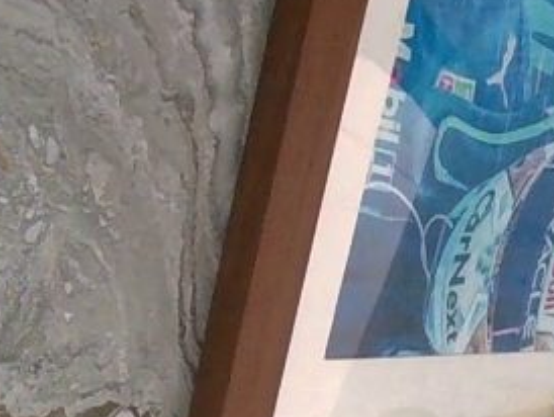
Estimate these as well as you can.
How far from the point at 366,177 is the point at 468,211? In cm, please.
6.4 centimeters
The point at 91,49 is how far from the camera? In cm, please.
17.3 centimeters
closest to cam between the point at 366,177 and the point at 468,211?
the point at 366,177
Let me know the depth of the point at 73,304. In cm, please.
18.4 centimeters
